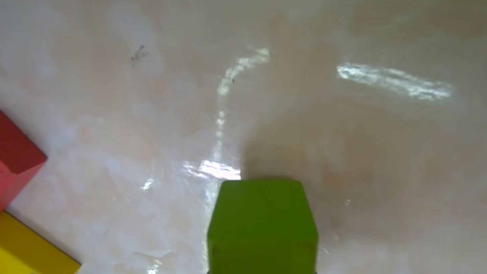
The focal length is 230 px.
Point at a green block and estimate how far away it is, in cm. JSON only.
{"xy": [262, 233], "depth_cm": 6.5}
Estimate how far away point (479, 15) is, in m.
0.066
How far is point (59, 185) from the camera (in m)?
0.122
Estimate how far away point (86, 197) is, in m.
0.122
